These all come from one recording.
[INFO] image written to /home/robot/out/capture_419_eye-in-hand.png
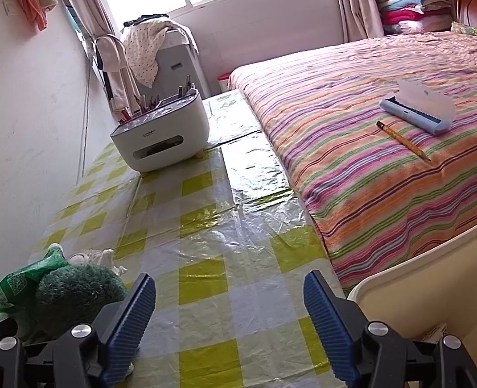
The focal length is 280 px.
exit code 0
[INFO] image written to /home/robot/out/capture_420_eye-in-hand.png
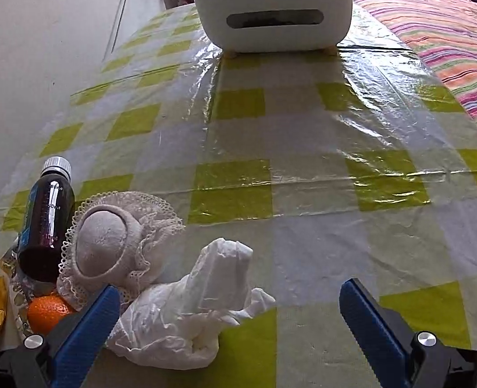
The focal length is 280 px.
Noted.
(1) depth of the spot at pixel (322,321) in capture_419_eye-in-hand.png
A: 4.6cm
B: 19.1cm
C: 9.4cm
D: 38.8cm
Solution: C
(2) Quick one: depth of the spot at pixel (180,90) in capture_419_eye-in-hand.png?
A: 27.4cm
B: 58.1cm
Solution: B
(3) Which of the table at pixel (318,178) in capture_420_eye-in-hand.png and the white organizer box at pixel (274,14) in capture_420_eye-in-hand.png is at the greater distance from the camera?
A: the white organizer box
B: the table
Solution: A
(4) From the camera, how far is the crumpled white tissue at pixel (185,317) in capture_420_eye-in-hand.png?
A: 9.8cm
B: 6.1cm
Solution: A
